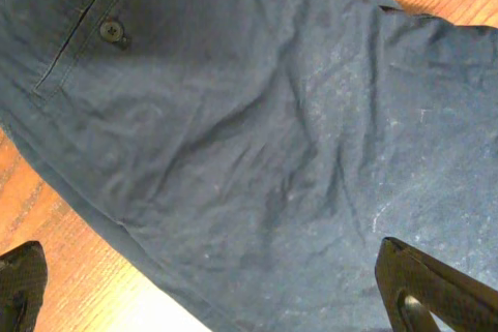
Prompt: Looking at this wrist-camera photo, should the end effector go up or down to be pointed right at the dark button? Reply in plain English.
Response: That's a move up.

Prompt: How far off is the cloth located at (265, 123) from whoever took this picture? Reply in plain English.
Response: 248 millimetres from the camera.

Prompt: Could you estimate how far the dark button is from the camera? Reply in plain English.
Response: The dark button sits about 236 millimetres away.

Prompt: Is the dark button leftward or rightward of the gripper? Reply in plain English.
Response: Looks like left.

